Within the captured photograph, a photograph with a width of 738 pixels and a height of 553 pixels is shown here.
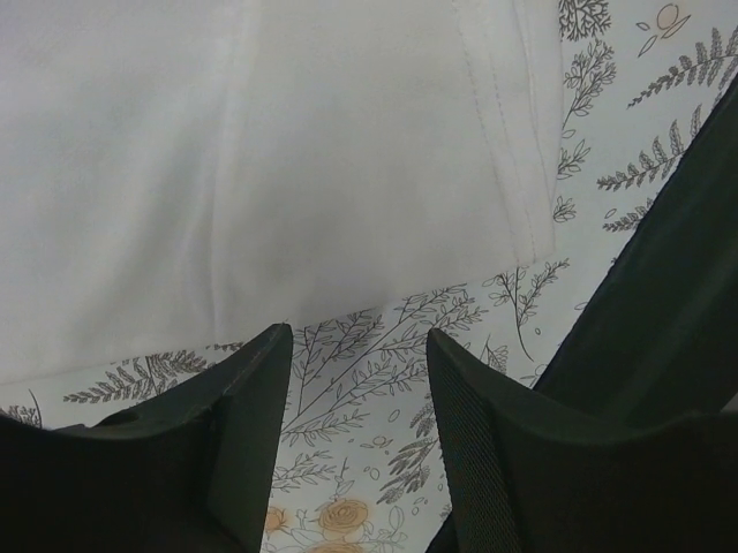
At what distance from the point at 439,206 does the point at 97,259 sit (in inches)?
4.72

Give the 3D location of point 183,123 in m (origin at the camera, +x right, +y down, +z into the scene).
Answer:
(-0.053, -0.048, 0.137)

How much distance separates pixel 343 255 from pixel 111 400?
110 millimetres

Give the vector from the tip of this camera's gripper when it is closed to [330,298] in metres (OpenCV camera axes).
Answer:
(-0.010, -0.011, 0.025)

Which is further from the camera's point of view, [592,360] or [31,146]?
[592,360]

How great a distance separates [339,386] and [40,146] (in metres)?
0.137

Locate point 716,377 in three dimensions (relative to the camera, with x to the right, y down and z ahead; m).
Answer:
(0.191, 0.052, 0.239)

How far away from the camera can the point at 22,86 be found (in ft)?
0.409

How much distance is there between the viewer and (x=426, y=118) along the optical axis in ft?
0.487

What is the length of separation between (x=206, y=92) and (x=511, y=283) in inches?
5.24

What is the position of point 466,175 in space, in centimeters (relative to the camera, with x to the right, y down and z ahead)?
(3.8, -3.7, 16.1)

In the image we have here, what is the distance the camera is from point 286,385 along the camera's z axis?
145mm

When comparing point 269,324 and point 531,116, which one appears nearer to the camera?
point 531,116

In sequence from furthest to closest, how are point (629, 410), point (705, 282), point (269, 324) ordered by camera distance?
point (629, 410) > point (705, 282) > point (269, 324)

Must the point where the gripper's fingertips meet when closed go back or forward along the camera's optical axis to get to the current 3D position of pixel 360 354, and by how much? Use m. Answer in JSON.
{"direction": "forward", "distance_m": 0.040}

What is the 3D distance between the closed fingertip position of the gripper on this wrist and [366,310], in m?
0.031

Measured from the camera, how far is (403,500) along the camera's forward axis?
241 millimetres

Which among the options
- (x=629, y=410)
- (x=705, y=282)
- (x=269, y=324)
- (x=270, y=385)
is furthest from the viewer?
(x=629, y=410)

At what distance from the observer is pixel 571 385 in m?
0.222

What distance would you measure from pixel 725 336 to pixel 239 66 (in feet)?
0.839

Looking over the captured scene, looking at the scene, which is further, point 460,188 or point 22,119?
point 460,188

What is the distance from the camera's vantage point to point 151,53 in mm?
126

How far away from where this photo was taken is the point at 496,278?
0.184m

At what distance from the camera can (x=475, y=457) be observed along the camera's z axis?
8.3 centimetres

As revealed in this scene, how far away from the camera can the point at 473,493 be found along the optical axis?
3.35 inches

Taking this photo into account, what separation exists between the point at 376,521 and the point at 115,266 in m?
0.189

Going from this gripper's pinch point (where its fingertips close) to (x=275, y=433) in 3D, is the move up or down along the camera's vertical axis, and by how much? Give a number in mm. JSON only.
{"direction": "down", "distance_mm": 24}
